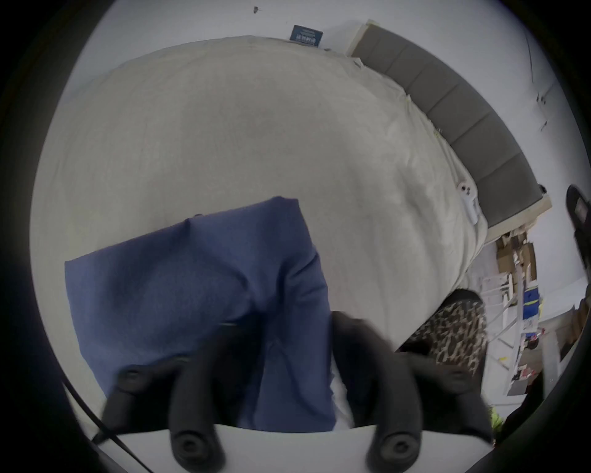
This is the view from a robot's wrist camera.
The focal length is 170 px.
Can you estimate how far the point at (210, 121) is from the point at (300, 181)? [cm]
14.8 centimetres.

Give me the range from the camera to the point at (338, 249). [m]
0.184 metres.

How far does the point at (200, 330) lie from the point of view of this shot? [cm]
11.4 centimetres.

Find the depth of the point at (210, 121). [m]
0.179 metres.

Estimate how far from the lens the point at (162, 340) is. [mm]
100 millimetres.

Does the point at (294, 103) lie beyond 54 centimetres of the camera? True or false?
False.

